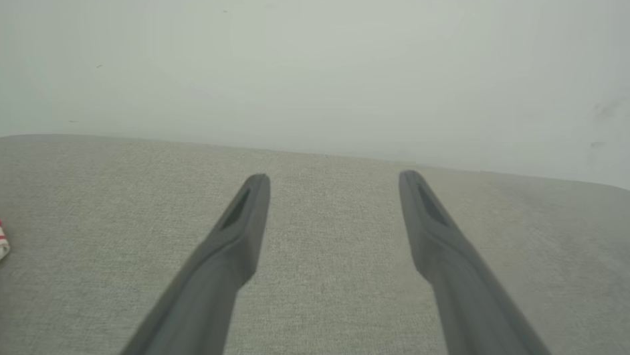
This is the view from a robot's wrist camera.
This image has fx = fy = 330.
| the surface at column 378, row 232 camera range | 13.1 in |
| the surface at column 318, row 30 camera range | 21.9 in |
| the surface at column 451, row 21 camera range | 21.8 in |
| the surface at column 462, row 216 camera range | 14.9 in |
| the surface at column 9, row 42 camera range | 21.7 in |
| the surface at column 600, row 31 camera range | 22.5 in |
